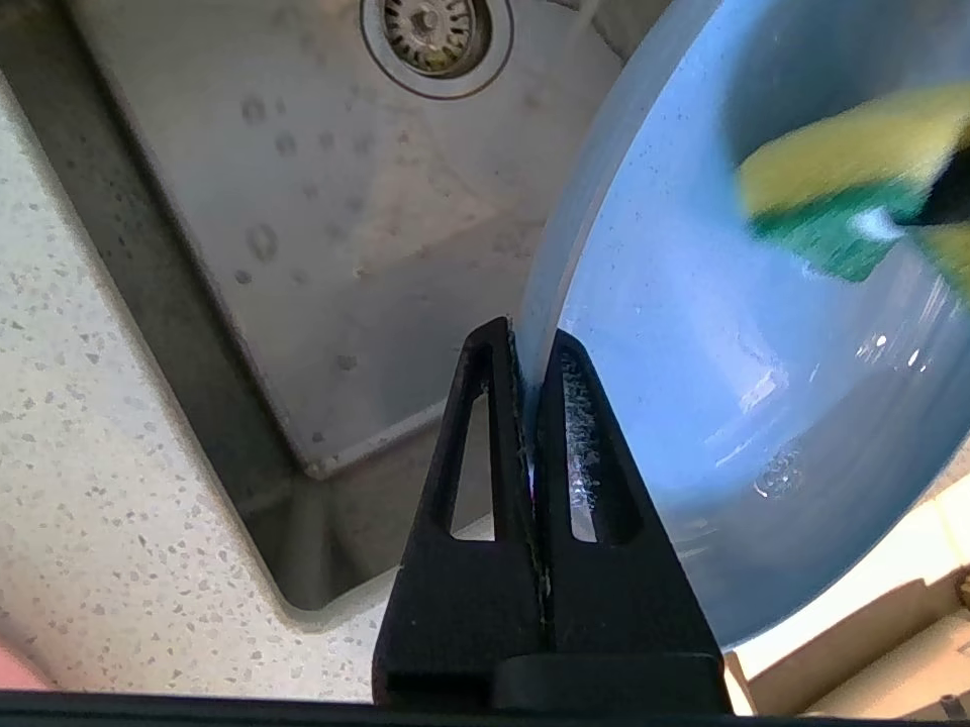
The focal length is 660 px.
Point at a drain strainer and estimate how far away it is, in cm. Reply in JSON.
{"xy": [438, 41], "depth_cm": 50.3}
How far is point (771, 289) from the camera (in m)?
0.181
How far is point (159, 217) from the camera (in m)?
0.442
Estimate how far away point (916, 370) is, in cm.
21.1
